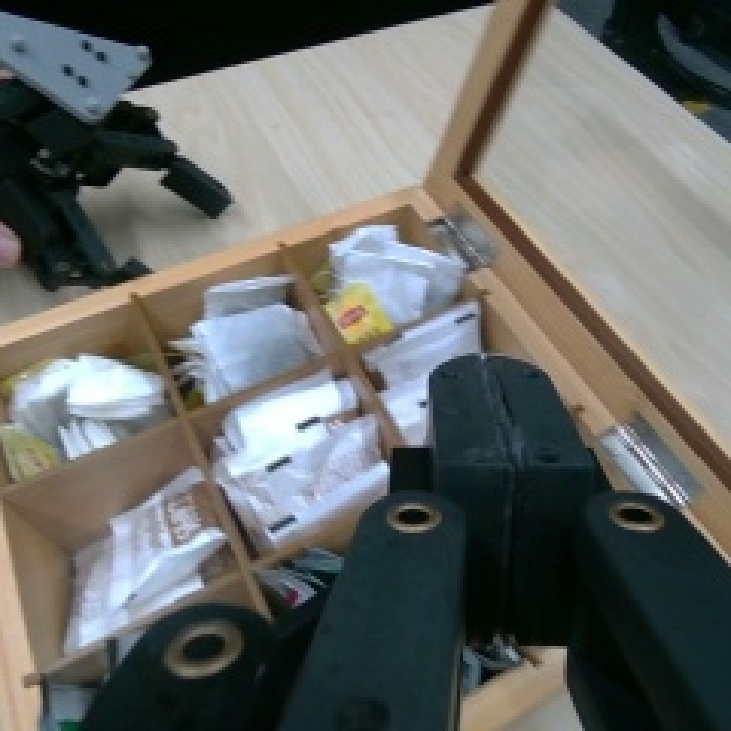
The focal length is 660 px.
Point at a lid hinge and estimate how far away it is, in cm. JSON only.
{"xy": [635, 449], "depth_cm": 25.7}
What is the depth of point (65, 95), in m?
0.29
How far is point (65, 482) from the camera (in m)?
0.25
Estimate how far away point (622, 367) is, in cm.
26.2
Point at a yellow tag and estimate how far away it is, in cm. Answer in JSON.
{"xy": [357, 312], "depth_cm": 30.5}
